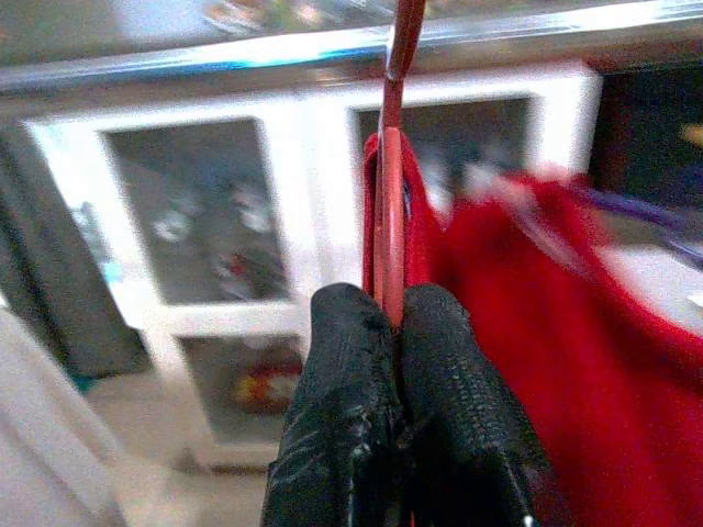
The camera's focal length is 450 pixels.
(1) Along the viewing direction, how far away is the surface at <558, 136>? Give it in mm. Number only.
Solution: 584
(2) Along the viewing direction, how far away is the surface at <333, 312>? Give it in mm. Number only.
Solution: 79
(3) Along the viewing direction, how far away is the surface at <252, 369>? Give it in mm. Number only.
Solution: 1021
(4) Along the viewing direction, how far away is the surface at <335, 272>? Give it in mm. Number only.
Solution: 726
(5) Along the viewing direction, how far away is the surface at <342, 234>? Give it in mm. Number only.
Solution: 694
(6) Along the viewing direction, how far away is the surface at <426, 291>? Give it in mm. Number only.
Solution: 88
